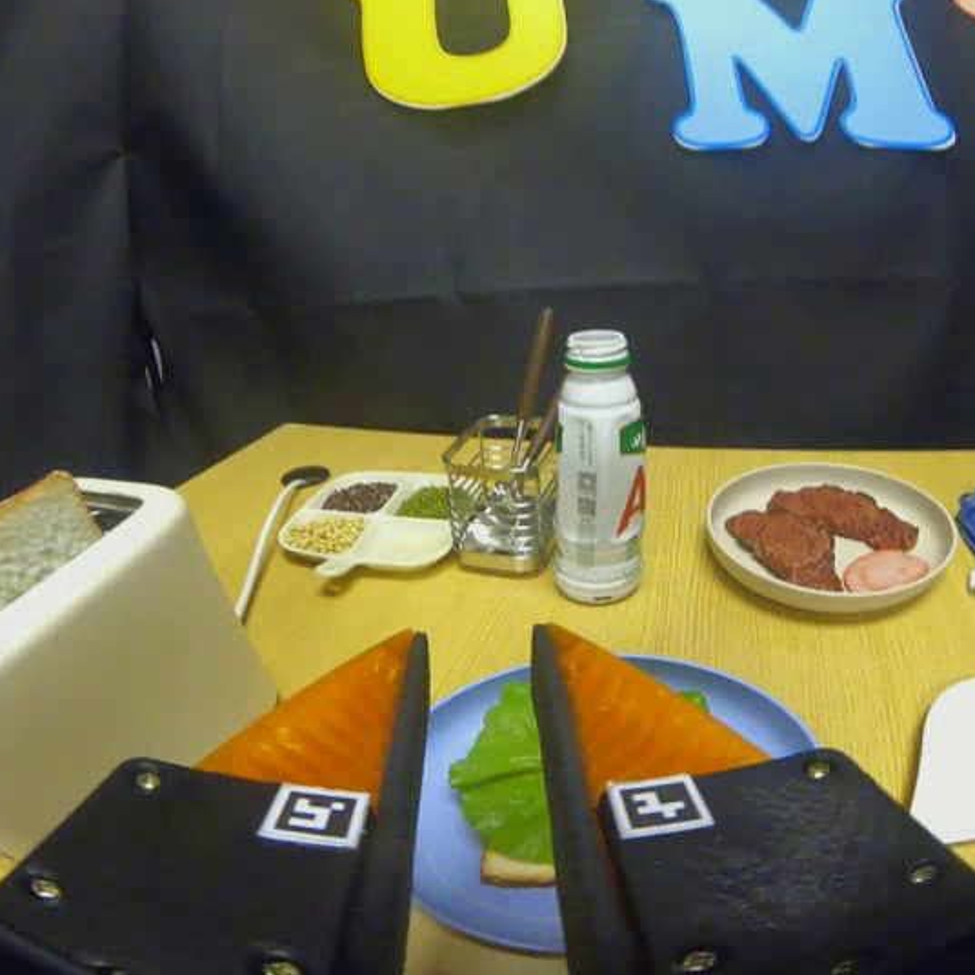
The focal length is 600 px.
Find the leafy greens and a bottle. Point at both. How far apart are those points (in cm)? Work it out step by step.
Leafy greens: pixel (501, 788), depth ≈ 20.9 cm
Bottle: pixel (597, 466), depth ≈ 34.8 cm
Gap in the image plane ≈ 16.2 cm
Depth gap = 34.8 − 20.9 = 13.9 cm
Total distance = √(gap in the image plane² + depth gap²) = √(16.2² + 13.9²) = 21.3 cm
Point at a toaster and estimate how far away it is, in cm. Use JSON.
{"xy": [51, 670], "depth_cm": 14.1}
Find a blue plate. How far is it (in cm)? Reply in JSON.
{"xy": [743, 715], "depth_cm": 23.6}
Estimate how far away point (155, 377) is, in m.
0.939
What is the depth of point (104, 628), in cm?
17.1
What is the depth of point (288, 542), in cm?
47.2
